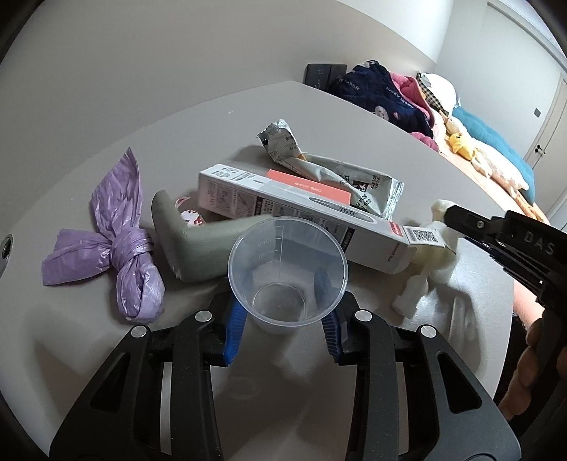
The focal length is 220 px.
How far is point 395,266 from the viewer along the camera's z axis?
12.8cm

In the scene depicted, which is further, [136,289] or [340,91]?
[340,91]

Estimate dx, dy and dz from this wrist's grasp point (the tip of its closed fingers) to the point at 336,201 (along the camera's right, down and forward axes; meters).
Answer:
(0.036, -0.052, 0.021)

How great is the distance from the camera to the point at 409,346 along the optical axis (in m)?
0.062

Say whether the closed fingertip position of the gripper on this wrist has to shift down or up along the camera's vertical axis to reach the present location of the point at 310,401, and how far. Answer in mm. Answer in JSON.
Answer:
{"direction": "down", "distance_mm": 60}

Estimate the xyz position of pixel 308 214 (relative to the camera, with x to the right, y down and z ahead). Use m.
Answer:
(0.013, -0.007, 0.126)

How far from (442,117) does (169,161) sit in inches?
67.10

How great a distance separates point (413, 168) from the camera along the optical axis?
23.6 cm

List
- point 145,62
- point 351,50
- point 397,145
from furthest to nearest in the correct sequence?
point 351,50
point 397,145
point 145,62

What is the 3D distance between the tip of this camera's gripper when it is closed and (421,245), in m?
0.100

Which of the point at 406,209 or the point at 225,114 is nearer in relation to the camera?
the point at 406,209

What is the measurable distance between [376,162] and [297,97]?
0.192 metres

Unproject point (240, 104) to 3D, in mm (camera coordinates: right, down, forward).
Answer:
(-68, -180, 284)

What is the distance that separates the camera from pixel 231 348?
7.0 centimetres

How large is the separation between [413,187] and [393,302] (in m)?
0.141

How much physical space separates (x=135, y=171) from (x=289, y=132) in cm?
13.3

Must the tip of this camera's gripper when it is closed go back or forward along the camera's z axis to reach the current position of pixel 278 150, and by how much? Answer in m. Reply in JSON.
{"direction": "forward", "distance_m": 0.058}

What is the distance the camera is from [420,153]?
0.875 ft

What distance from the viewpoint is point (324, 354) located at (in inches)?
4.26

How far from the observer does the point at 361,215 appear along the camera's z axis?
13.3 centimetres

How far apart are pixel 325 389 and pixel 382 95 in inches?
21.74

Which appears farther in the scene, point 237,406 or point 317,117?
point 317,117

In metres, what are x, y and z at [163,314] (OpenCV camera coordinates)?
(-0.074, 0.053, 0.109)

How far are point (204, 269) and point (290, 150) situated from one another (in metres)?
0.126

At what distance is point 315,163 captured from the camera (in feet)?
0.634

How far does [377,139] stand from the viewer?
0.264 metres

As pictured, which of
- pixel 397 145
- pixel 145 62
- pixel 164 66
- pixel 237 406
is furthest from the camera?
pixel 397 145
